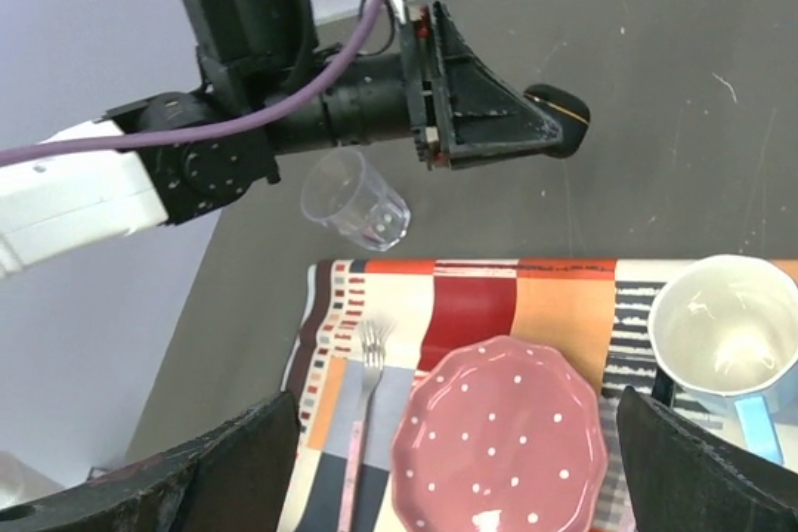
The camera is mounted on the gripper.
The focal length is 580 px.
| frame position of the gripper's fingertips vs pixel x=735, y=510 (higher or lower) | higher |
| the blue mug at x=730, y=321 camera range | 15.0 in |
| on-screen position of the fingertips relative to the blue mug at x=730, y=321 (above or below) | below |
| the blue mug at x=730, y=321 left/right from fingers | right by 6.9 in |
